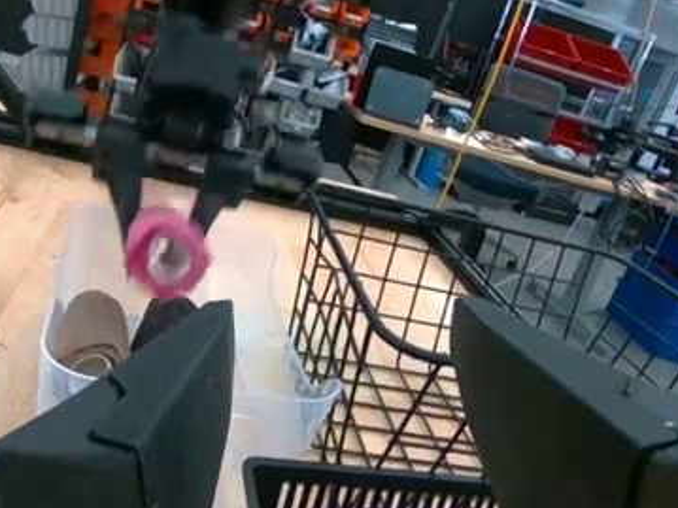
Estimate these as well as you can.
Should the gripper translate right or left in the image frame to decrease separation from the brown roll at column 91, row 331?
=> left
I need the image direction: is the brown roll at column 91, row 331 up or down from the pink roll at column 167, row 254 in this shot?
=> down
Should the gripper move right or left so that it ends up closer to the pink roll at column 167, row 254?
=> left
